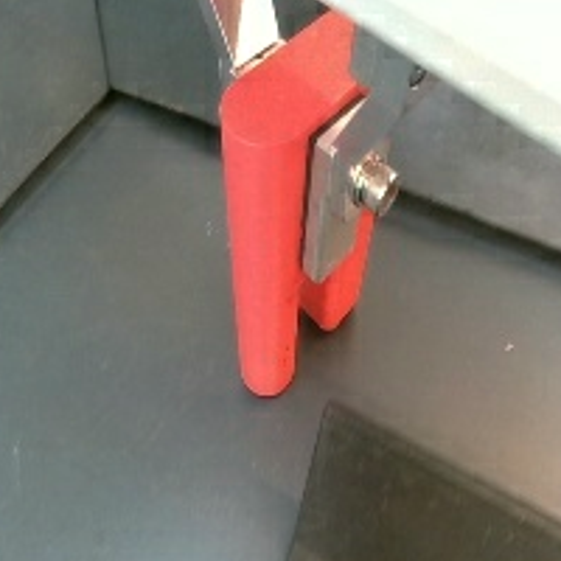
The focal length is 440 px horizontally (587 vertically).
Estimate, in the real 3D scene, the distance from the spot at pixel (323,242) to the spot at pixel (32,99).
Answer:
21.7cm
How far away does the spot at pixel (427,9) sit from the point where this was shot?
Answer:
7.0cm
Let me know the depth of the spot at pixel (374,374).
Answer:
19.5cm
So how far away from us is the spot at pixel (197,388) in this picture?
Answer:
19.2cm
Distance of the spot at pixel (489,461) from the lens?
Answer:
17.4cm
Out of the spot at pixel (32,99) and the spot at pixel (323,242), which one is the farther away?
Answer:
The spot at pixel (32,99)
Tell me if the spot at pixel (298,537) is nearer to the camera than 30cm. Reply YES or NO.
Answer:
YES
